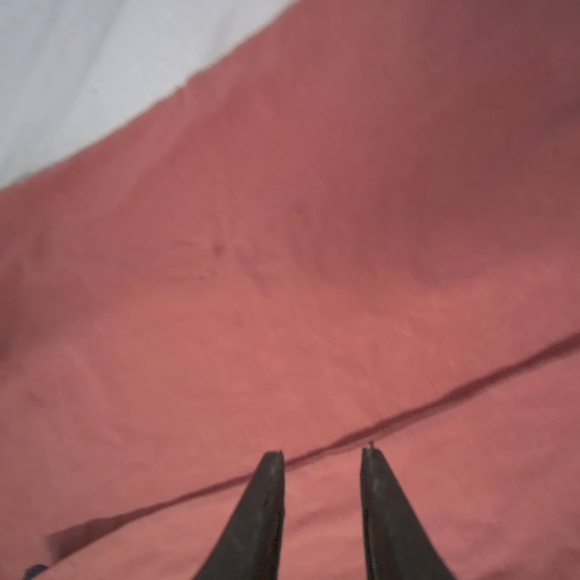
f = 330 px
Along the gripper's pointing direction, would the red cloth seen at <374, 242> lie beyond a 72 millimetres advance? Yes
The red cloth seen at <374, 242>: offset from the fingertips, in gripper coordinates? You'd move 31 millimetres right, 24 millimetres up and 118 millimetres forward.
